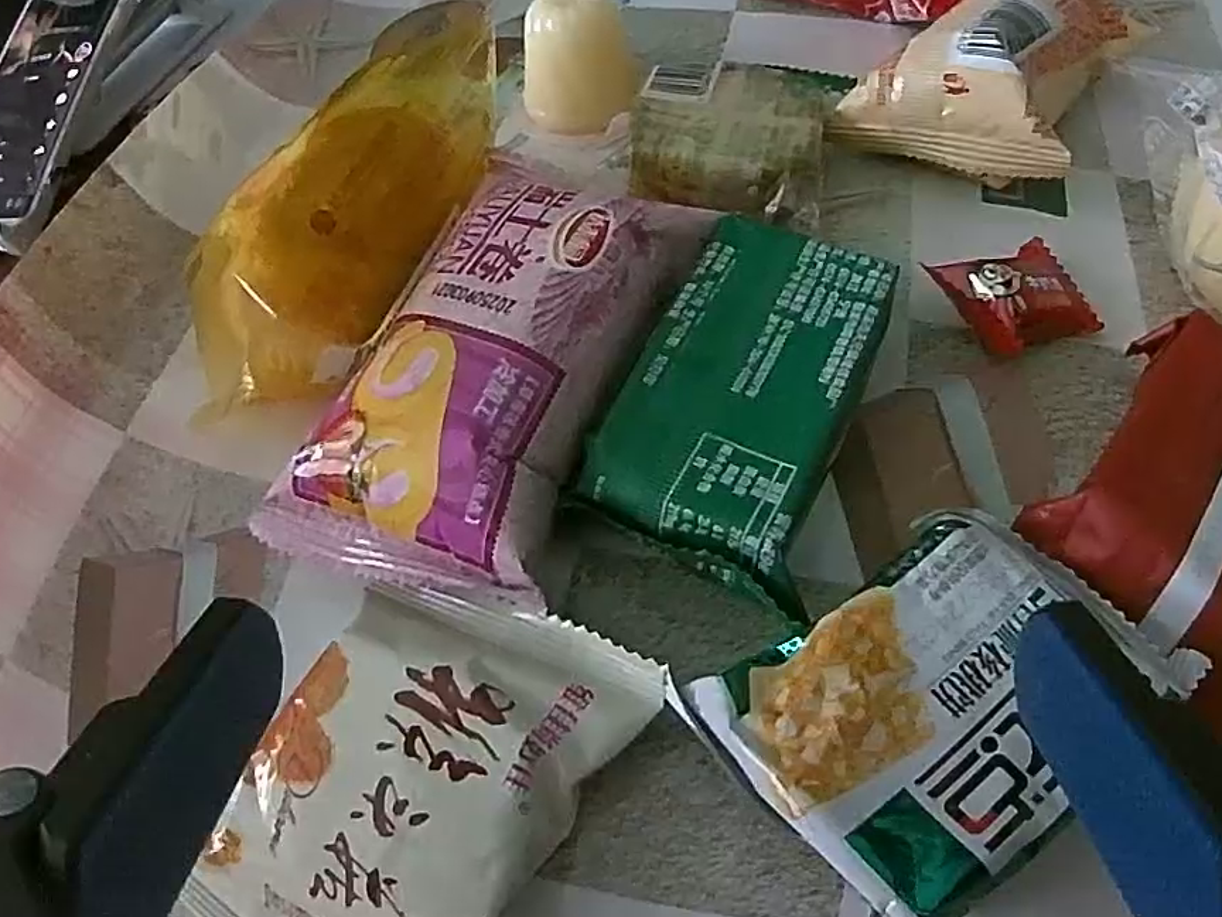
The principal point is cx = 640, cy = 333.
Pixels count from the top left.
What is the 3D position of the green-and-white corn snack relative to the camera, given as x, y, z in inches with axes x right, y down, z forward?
(1.4, 2.1, 4.7)

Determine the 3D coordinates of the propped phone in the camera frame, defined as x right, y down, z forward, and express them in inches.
(-9.0, -4.5, 10.7)

